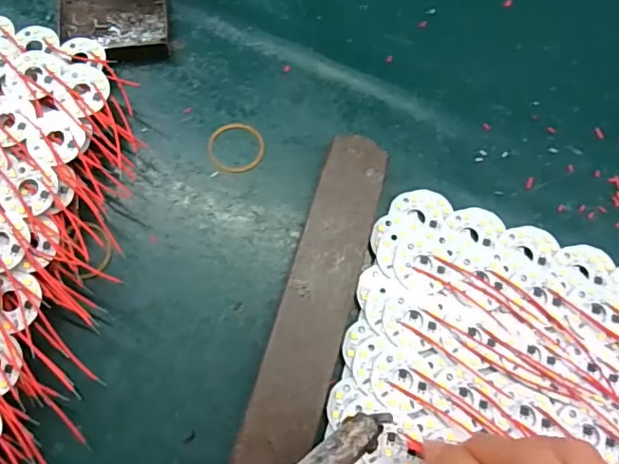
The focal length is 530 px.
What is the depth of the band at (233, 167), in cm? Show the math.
Endpoints: (207, 148), (265, 148)
Actual span ≈ 3.5 cm
Span in pixels = 265 - 207 = 58 px
Distance from the camera = focal length × actual span / span in pixels = 530 × 3.5 / 58 = 32.0 cm
